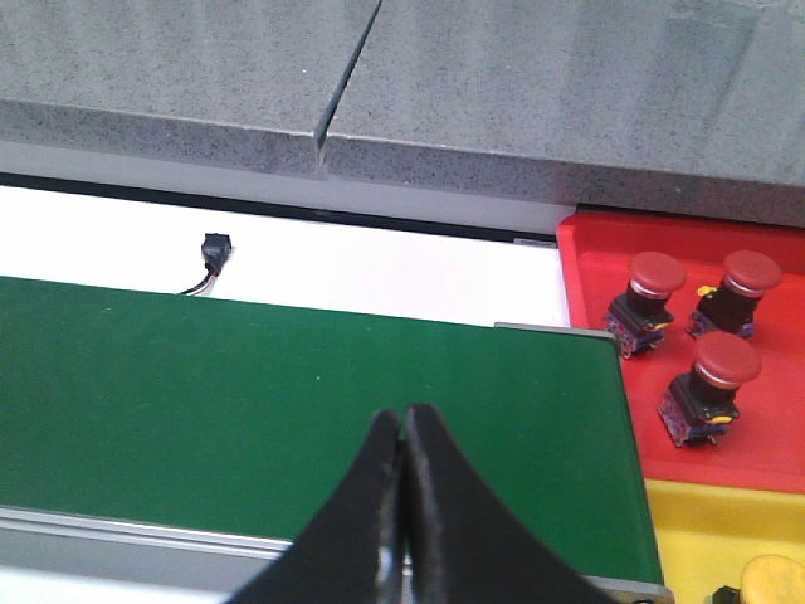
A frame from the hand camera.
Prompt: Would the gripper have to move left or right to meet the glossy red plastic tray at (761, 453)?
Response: right

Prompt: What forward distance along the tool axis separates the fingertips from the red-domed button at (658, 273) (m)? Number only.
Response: 0.303

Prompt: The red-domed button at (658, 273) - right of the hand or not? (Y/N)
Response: Y

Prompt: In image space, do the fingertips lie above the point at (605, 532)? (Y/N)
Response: Y

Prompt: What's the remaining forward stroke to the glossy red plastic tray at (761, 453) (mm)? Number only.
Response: 248

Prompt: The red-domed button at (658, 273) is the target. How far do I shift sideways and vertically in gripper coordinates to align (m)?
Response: 0.171 to the right; 0.069 down

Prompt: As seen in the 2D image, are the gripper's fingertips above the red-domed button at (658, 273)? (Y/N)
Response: N

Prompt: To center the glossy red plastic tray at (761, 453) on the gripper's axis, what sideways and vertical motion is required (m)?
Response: 0.232 to the right; 0.174 down

